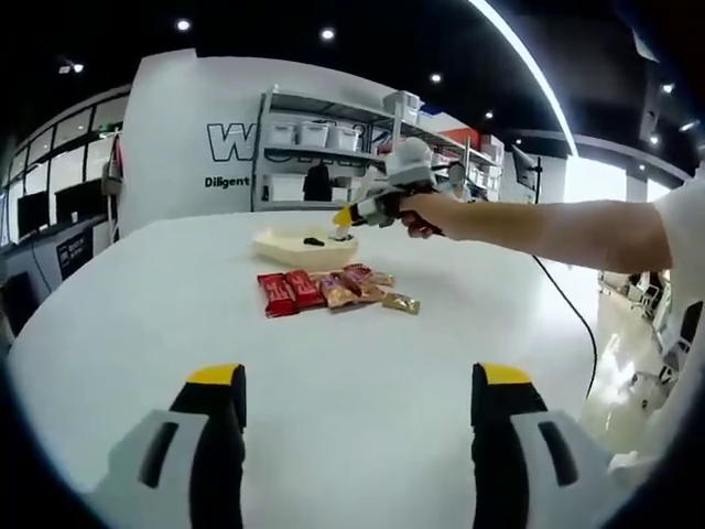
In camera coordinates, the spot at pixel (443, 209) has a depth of 0.297 meters.
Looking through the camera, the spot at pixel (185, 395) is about 0.064 meters away.
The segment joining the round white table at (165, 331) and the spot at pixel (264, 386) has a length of 0.136 meters.
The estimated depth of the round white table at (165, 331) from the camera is 0.174 meters.
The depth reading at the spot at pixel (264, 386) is 0.146 meters.
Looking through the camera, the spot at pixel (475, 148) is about 4.223 meters away.
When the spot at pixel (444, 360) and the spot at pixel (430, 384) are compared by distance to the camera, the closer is the spot at pixel (430, 384).
